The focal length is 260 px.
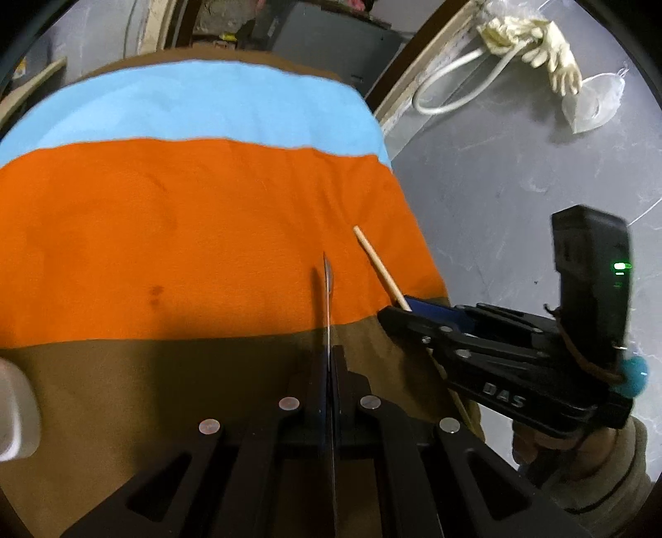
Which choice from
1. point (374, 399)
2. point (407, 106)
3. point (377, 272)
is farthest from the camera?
point (407, 106)

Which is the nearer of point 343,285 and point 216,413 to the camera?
point 216,413

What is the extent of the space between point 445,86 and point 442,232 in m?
0.47

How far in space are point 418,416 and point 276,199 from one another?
180 millimetres

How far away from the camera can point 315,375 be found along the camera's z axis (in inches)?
3.84

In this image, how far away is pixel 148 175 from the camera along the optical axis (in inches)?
5.04

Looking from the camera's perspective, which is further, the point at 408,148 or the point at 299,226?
the point at 408,148

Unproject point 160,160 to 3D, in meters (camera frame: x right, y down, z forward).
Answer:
(-0.118, -0.091, 0.136)

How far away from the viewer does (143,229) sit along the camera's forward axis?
4.65 inches

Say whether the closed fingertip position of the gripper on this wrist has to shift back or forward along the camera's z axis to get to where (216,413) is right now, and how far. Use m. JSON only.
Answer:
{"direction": "back", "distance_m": 0.027}

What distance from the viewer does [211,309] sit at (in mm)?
124

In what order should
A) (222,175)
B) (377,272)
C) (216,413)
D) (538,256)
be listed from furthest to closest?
(538,256)
(377,272)
(222,175)
(216,413)

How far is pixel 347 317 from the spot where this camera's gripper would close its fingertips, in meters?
0.04

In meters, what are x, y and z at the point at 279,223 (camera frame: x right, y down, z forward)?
(-0.032, -0.043, 0.164)

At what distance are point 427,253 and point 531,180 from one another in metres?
0.50

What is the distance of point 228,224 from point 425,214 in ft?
2.43

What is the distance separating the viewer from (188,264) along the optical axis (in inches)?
4.97

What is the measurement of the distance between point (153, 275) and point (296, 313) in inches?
3.33

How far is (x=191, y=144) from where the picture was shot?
0.15 meters

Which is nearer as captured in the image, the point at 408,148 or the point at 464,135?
the point at 464,135

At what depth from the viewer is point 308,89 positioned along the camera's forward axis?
0.764 feet

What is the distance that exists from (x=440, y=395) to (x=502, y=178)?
61.4 centimetres

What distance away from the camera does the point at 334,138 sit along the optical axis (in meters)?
0.23

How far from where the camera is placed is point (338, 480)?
0.362 feet

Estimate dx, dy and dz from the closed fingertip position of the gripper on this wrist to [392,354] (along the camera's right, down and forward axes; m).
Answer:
(0.044, 0.009, 0.031)

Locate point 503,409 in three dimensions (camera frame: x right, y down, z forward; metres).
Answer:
(0.079, 0.054, 0.085)

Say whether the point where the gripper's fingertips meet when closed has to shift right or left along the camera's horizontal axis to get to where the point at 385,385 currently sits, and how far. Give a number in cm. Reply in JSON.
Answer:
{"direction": "right", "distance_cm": 3.7}
